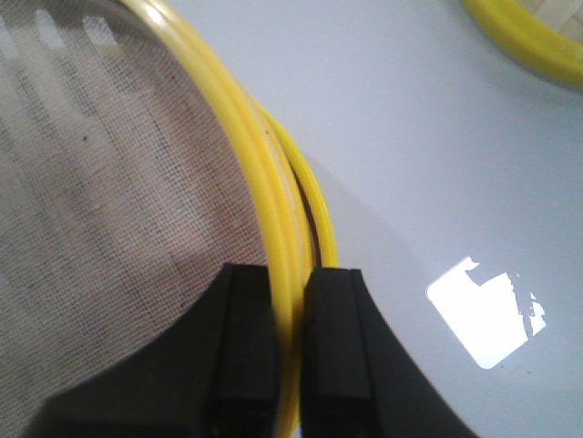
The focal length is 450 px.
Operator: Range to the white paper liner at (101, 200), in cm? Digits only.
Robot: 15.3
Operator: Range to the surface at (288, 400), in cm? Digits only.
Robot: 9.9
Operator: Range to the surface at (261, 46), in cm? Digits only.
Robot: 28.3
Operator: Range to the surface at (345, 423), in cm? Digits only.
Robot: 7.2
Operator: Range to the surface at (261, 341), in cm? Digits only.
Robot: 8.4
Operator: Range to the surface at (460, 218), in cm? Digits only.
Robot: 26.9
